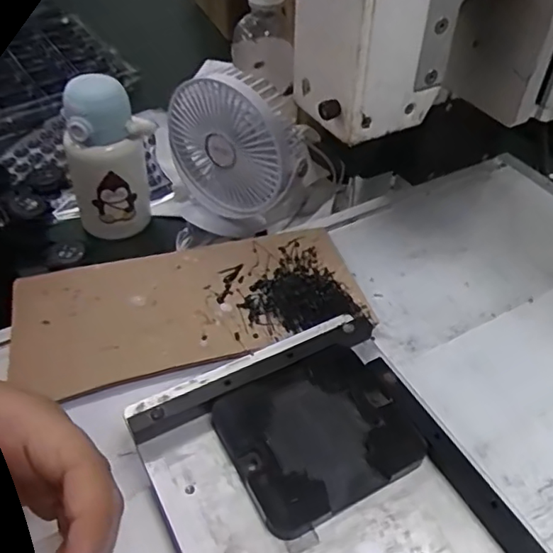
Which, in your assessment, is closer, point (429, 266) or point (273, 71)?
point (429, 266)

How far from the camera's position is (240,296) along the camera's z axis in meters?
0.421

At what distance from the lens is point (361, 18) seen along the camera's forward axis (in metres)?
0.242

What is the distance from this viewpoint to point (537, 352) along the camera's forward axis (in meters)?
0.360

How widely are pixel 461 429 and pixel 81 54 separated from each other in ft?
3.180

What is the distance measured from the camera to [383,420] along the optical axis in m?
0.295

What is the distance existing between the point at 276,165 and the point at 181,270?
182 millimetres

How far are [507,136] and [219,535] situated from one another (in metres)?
0.512

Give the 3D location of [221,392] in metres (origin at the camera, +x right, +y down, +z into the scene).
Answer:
(-0.030, 0.063, 0.310)

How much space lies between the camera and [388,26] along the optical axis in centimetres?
24.9

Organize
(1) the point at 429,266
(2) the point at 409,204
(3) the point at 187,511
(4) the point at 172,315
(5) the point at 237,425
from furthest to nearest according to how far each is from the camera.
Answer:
(2) the point at 409,204 > (1) the point at 429,266 > (4) the point at 172,315 > (5) the point at 237,425 > (3) the point at 187,511

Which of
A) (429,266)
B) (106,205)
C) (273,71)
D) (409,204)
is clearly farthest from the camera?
(273,71)

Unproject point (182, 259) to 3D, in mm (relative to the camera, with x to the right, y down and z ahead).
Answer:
(-74, -13, 445)

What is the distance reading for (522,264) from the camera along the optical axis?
0.461 metres

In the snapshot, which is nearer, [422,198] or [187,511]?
[187,511]

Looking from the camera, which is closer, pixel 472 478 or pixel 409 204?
pixel 472 478

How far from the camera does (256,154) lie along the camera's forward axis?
0.581 m

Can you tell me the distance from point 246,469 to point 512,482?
143 millimetres

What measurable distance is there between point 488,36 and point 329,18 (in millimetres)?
96

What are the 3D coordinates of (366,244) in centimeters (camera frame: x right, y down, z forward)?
(7.4, -2.7, 46.7)

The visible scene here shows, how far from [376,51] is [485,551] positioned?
0.769 feet

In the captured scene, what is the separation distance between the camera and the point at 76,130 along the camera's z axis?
1.898 ft

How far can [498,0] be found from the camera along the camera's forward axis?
27.7 cm
